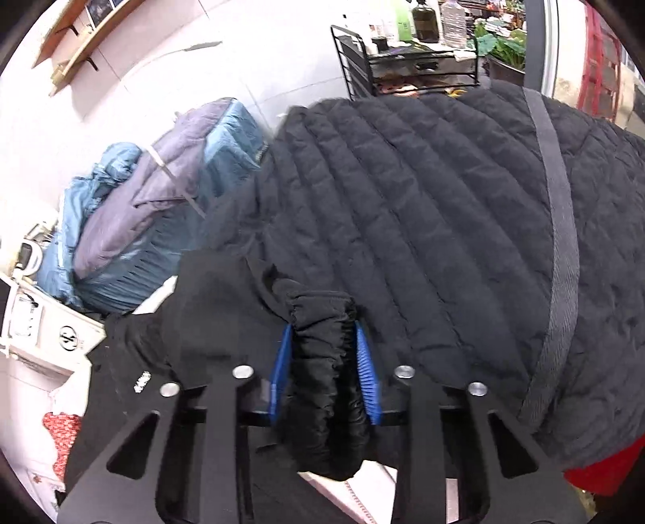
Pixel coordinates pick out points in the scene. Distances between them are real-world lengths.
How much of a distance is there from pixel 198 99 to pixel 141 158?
498 millimetres

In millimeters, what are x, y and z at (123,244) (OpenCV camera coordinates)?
(-795, -69, 760)

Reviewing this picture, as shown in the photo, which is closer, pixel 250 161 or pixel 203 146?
pixel 203 146

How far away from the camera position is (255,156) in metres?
0.873

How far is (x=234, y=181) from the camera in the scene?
77.1 cm

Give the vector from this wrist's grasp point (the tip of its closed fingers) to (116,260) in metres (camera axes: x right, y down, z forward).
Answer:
(-0.918, -0.041, 0.701)

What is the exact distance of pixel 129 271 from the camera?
0.920 metres

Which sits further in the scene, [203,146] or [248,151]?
[248,151]

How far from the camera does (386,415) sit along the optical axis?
0.061 m

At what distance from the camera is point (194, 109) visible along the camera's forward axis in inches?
37.79

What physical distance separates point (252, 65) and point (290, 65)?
17.2 centimetres

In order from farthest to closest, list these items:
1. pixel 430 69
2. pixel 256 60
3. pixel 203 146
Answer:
pixel 256 60 → pixel 203 146 → pixel 430 69

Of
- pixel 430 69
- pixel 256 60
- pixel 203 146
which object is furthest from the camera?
pixel 256 60

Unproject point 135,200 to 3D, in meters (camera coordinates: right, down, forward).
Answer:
(-0.633, -0.206, 0.655)

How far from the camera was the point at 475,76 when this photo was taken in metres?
0.429

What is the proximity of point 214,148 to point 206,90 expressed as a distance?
589mm

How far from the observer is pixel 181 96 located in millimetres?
900

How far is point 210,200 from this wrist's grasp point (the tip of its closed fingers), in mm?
729

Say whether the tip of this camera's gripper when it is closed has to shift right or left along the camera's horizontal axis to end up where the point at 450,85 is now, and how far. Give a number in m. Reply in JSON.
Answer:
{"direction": "right", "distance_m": 0.345}

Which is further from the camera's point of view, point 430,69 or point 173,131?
point 173,131

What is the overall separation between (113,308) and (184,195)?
4.338 ft

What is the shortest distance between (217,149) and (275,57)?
0.571 m

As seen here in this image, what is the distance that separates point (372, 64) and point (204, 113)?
2.235ft

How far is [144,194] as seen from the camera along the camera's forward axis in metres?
0.638

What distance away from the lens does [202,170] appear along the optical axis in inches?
25.27

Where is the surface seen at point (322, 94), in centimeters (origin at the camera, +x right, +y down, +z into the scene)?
(0.5, -77.0, 95.8)
